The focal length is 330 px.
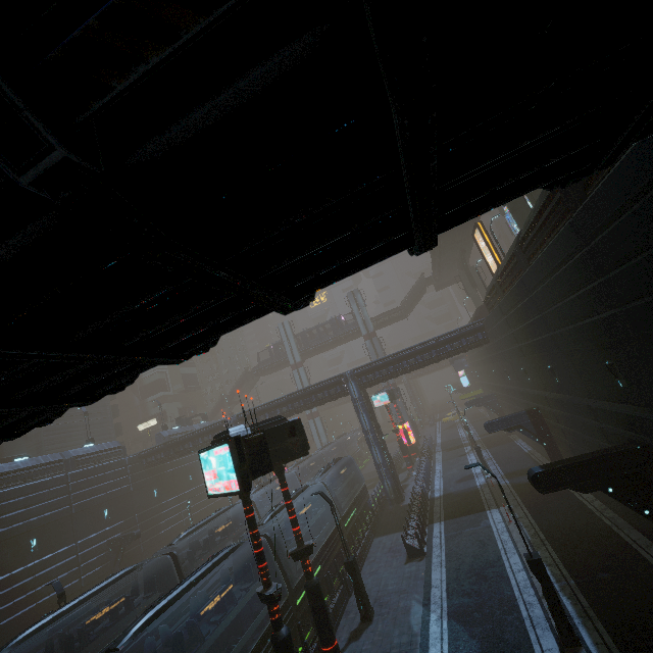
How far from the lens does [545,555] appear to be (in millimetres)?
14789

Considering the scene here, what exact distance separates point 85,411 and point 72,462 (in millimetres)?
7163

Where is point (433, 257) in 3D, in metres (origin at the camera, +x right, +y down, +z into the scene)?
(14.66, -9.47, 44.91)

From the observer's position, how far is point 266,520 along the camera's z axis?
17281 millimetres

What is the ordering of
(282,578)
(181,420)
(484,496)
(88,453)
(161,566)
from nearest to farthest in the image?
(282,578) < (161,566) < (484,496) < (88,453) < (181,420)

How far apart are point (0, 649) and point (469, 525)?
22.1 meters

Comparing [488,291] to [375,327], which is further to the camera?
[375,327]

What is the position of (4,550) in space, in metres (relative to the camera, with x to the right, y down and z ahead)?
(-24.40, 16.98, 24.75)

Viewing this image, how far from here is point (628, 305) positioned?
28.6 feet

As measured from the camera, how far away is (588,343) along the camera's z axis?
37.2ft

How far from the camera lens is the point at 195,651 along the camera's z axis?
1098 cm

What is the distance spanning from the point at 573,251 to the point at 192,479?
47500 millimetres

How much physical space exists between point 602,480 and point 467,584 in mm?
8296

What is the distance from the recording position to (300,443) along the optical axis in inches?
486

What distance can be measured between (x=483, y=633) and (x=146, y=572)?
680 inches

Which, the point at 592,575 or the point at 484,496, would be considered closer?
the point at 592,575

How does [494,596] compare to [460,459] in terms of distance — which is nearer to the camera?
[494,596]

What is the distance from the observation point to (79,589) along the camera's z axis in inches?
1092

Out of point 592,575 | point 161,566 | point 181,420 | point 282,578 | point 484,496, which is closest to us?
point 592,575

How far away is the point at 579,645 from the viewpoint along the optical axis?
1001 cm

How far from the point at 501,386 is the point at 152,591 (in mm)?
31778

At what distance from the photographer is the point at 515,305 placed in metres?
17.6

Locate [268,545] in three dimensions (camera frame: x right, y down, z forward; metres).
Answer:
(-2.74, 10.40, 15.51)
